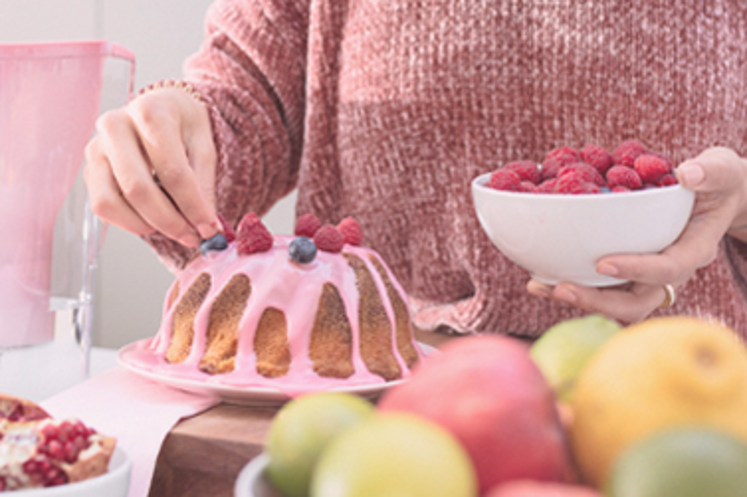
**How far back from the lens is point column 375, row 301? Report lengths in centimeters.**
111.6 cm

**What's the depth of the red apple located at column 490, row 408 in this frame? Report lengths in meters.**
0.576 m

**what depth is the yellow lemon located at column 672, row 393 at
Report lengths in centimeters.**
57.0 cm

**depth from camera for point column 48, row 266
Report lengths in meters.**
1.042 m

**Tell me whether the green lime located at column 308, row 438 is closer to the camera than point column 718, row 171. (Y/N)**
Y

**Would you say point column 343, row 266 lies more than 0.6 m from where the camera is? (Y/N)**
Y

